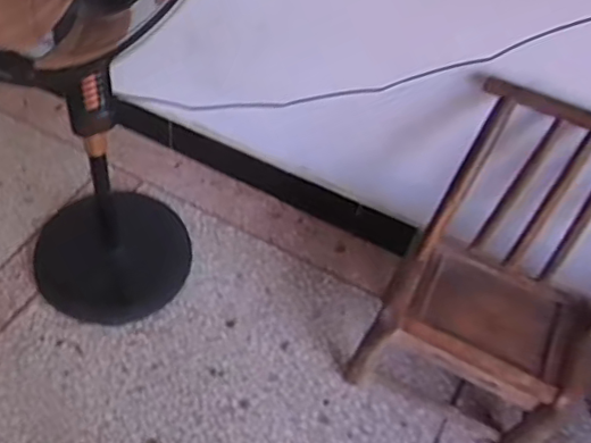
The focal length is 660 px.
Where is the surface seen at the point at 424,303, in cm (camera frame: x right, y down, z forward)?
(23.6, 15.7, 138.3)

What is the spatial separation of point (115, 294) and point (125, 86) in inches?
23.91

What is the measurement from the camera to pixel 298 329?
65.19 inches

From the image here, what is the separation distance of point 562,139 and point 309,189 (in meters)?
0.683

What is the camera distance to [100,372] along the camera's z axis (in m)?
1.523

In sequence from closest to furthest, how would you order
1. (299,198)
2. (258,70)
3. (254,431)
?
(254,431), (258,70), (299,198)

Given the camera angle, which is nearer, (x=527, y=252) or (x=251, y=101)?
(x=527, y=252)

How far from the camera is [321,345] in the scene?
1634 millimetres

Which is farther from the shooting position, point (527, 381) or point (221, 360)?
point (221, 360)

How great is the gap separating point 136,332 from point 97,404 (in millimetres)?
204

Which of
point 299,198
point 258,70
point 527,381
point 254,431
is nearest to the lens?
point 527,381

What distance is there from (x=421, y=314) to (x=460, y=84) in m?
0.450

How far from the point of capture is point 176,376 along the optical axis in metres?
1.548

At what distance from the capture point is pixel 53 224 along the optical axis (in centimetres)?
170.6

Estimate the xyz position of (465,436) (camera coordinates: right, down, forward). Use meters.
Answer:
(0.340, 0.451, 1.539)

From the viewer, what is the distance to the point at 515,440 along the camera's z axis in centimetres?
154.4

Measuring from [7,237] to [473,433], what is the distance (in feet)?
4.014

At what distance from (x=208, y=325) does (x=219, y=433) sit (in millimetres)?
267

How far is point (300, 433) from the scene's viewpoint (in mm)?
1500

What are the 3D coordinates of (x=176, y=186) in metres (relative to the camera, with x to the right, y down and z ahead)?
(-0.361, -0.104, 1.962)

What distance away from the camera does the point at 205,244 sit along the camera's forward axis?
5.808ft

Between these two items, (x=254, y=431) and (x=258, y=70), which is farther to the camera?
(x=258, y=70)

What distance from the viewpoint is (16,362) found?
1501 mm
